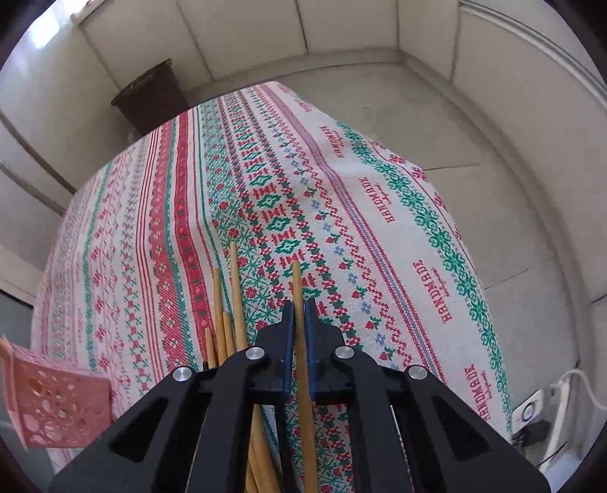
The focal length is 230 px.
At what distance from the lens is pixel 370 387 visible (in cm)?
6.1

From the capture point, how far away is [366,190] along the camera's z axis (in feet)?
0.52

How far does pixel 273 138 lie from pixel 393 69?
96.2 cm

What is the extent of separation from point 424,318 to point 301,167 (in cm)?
13.3

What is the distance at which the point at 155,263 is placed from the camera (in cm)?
15.9

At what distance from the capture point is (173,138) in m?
0.24

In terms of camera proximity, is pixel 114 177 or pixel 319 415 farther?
pixel 114 177

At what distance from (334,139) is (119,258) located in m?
0.22

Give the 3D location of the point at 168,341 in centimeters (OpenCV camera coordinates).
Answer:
(-9.3, 6.6, 13.3)

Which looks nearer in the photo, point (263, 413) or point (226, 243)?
point (263, 413)

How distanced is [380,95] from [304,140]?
673mm

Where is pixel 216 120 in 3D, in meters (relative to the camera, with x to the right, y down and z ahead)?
(-0.101, -0.147, 0.231)

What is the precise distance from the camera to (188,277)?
15.2 centimetres

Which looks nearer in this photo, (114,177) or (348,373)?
(348,373)

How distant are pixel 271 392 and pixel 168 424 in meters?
0.04

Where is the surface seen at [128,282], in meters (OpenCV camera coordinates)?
(-0.149, 0.030, 0.157)

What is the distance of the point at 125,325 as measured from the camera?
143mm

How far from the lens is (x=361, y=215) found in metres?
0.15

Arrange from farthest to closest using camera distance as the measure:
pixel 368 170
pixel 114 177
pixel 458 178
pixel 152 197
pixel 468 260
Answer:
pixel 458 178 > pixel 114 177 > pixel 152 197 > pixel 368 170 > pixel 468 260

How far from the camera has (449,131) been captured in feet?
1.73

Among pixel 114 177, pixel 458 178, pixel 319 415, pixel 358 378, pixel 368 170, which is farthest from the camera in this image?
pixel 458 178

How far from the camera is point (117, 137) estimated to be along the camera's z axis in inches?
24.50

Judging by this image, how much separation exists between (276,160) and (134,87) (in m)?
0.71
